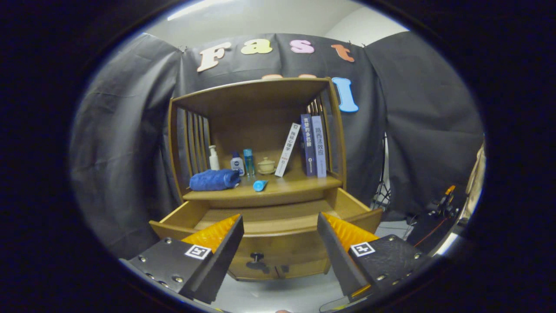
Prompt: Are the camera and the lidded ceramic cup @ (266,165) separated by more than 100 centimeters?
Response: no

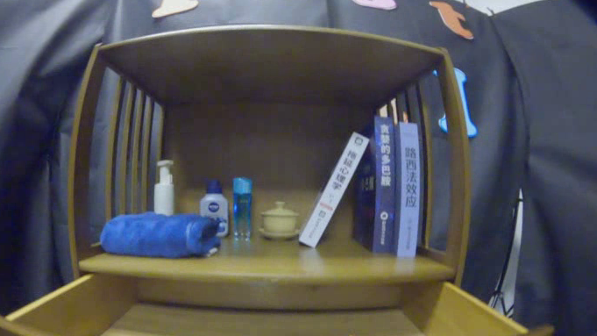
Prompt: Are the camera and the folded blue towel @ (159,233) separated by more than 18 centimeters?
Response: yes

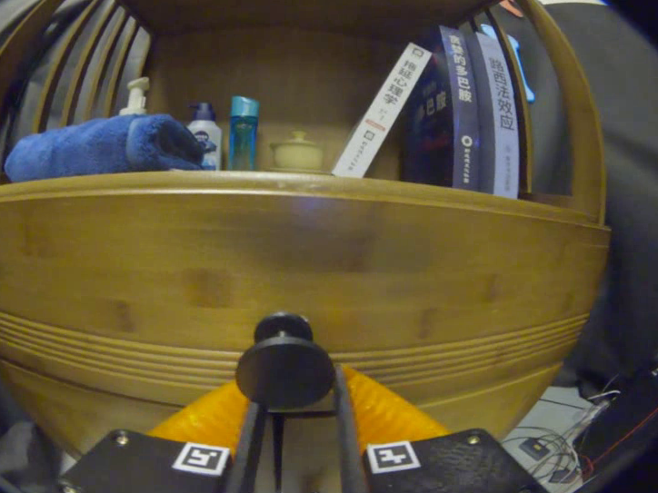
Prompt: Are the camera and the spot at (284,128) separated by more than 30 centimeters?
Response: yes

